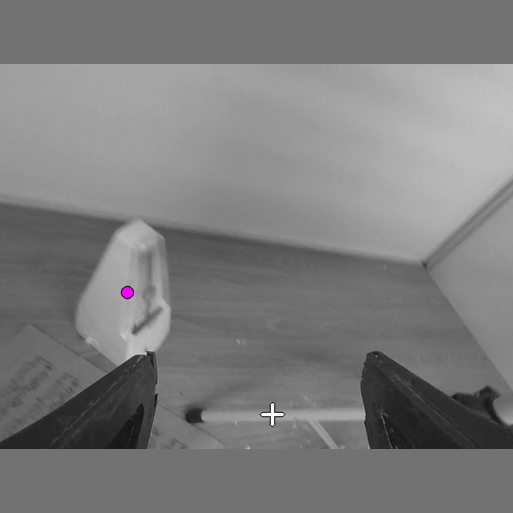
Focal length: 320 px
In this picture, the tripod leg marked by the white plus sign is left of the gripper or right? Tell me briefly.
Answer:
Going by the photo, right.
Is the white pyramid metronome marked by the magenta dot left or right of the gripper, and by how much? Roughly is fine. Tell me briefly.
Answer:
That's 14cm to the left.
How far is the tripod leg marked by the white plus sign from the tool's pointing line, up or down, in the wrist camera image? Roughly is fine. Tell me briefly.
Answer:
Roughly 23cm down.
